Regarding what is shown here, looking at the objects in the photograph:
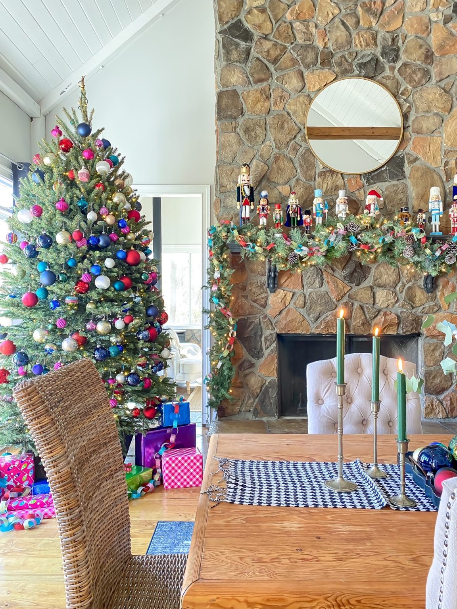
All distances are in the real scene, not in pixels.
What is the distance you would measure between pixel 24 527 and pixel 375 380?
2.07 meters

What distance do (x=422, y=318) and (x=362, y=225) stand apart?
96 centimetres

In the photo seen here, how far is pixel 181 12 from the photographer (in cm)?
385

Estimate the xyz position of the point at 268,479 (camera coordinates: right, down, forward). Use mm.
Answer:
(102, 446, 1123)

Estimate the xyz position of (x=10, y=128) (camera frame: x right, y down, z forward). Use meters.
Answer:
(-1.71, -1.37, 3.44)

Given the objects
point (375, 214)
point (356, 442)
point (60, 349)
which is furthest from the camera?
point (375, 214)

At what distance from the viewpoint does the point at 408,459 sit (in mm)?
1106

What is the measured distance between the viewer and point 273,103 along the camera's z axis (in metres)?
3.68

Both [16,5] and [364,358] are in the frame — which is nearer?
[364,358]

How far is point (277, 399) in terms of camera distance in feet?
12.3

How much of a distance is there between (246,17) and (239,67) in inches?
16.2

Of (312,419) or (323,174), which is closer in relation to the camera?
(312,419)

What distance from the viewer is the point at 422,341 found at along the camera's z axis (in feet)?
12.0

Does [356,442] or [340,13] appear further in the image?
[340,13]

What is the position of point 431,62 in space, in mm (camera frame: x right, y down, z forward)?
(1666, -1988, 3613)

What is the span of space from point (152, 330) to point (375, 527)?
2.02 m

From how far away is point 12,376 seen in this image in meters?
2.50

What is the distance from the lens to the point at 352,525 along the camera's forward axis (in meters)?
0.90

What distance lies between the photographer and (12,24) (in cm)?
302

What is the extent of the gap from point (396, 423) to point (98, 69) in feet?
12.3

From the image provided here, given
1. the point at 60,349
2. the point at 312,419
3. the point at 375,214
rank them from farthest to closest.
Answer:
1. the point at 375,214
2. the point at 60,349
3. the point at 312,419

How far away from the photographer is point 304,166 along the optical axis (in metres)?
3.66

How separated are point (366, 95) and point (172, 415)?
298 cm
